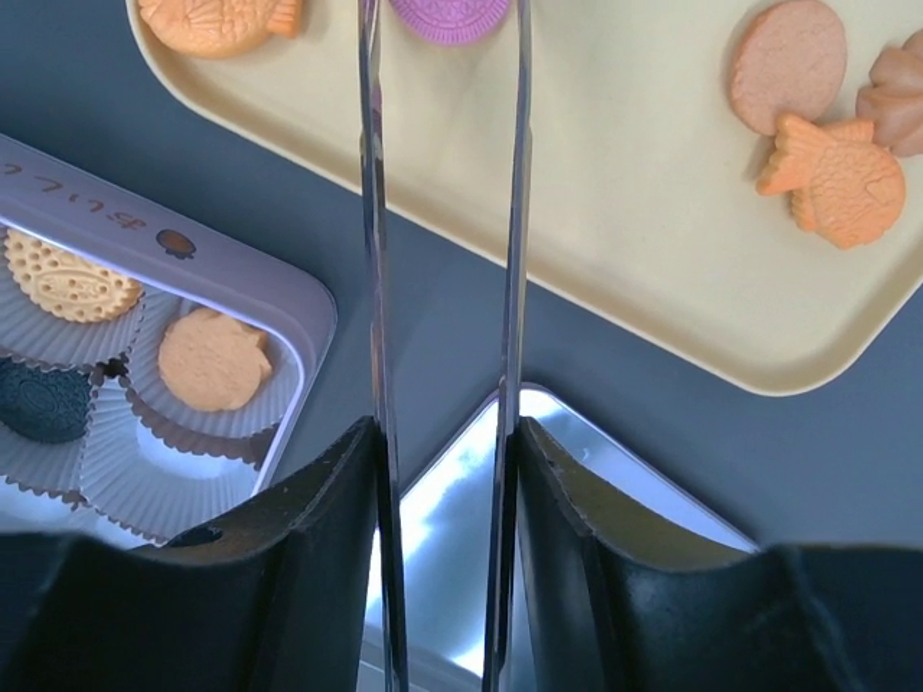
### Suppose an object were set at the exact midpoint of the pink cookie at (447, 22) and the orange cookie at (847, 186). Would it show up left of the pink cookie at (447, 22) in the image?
no

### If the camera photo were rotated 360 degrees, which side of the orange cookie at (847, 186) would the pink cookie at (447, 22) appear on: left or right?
left

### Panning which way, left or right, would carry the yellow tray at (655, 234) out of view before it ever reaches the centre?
left

